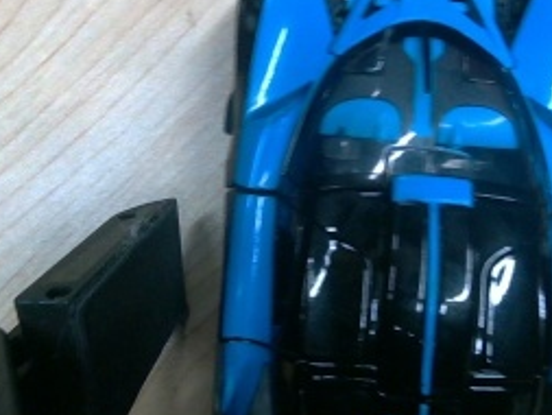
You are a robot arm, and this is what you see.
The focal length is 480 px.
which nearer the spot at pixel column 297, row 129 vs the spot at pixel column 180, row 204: the spot at pixel column 297, row 129
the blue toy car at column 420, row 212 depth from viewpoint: 0.06 m
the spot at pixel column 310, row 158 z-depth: 0.07 m
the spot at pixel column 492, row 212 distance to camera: 0.07 m
